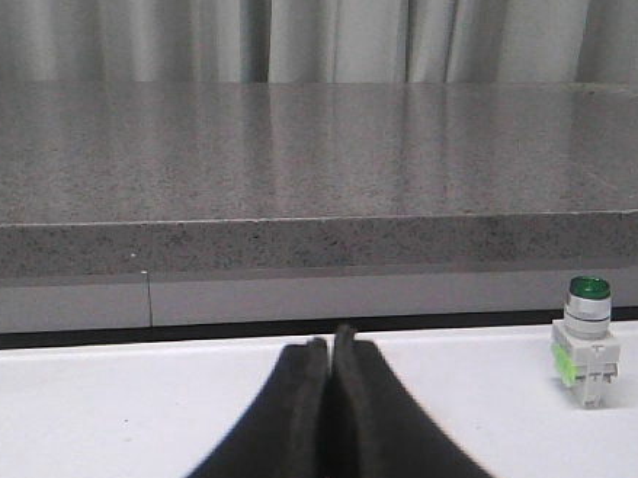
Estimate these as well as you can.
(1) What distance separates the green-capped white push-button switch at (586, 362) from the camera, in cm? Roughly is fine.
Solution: 45
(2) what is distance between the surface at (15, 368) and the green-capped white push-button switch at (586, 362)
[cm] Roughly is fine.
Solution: 38
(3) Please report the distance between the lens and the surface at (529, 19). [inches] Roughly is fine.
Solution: 45
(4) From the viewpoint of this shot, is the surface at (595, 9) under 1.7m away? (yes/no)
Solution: yes
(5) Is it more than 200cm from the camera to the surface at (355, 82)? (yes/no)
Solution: no
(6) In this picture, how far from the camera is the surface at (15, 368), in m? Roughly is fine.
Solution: 0.50
